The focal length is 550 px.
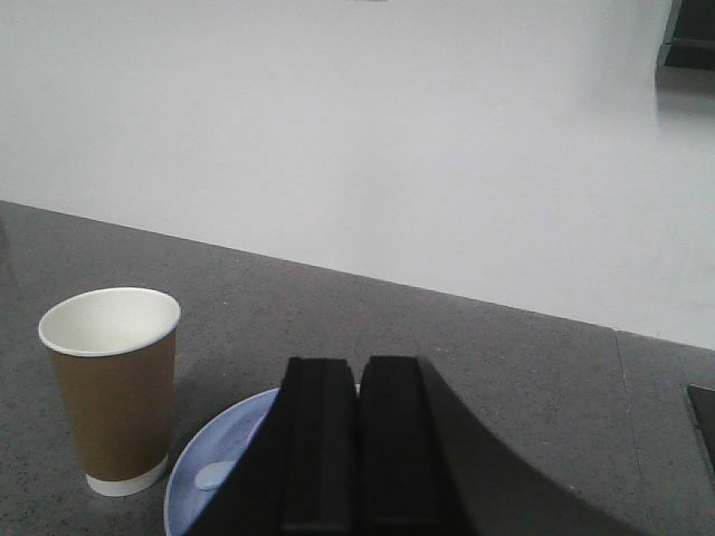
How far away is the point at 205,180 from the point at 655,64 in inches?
22.86

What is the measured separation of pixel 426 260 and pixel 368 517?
664 mm

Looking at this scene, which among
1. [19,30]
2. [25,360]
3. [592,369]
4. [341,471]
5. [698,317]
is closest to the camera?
[341,471]

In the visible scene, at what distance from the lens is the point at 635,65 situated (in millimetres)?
579

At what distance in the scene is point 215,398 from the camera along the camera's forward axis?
50.7 centimetres

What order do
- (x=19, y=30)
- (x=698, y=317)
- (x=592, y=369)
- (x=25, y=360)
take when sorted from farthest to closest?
1. (x=19, y=30)
2. (x=698, y=317)
3. (x=592, y=369)
4. (x=25, y=360)

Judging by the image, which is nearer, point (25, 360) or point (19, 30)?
point (25, 360)

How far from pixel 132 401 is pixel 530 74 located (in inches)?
20.14

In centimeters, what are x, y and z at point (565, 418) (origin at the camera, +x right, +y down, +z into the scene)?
(19.0, 15.6, 51.3)

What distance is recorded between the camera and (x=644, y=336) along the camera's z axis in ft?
2.180

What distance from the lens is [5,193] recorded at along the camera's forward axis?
0.946m

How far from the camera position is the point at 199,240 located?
0.842 meters

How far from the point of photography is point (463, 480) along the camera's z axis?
72mm

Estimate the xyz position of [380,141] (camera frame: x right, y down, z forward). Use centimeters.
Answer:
(2.7, -13.5, 69.5)

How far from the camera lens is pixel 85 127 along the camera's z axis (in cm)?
84.2

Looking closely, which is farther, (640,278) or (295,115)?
(295,115)

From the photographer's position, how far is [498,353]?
1.991ft

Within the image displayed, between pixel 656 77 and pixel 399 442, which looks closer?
pixel 399 442

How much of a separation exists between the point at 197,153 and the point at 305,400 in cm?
74.6

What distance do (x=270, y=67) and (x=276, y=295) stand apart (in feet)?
0.956

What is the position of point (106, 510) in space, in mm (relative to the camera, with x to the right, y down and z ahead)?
(-175, 182, 386)

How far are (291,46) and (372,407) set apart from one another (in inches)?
26.18

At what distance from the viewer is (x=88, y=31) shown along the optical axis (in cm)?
78.5
